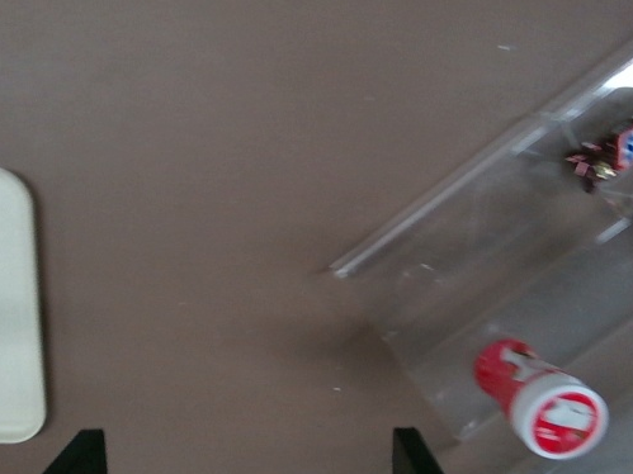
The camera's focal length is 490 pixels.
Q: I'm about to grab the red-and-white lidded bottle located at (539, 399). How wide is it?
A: A gripper closing on the red-and-white lidded bottle located at (539, 399) needs an opening of about 0.052 meters.
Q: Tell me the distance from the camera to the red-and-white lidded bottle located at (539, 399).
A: The camera sees the red-and-white lidded bottle located at (539, 399) at a depth of 0.307 meters.
